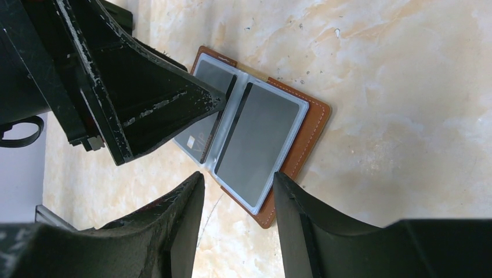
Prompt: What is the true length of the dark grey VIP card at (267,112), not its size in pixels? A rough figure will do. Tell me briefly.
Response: The physical length of the dark grey VIP card at (267,112) comes to roughly 0.08 metres.

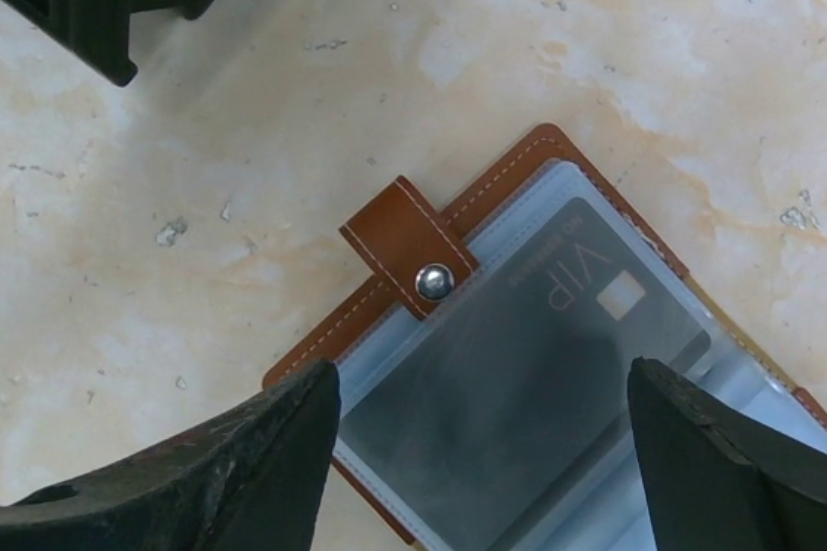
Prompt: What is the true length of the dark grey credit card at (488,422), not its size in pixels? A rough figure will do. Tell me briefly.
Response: The physical length of the dark grey credit card at (488,422) comes to roughly 0.09 metres.

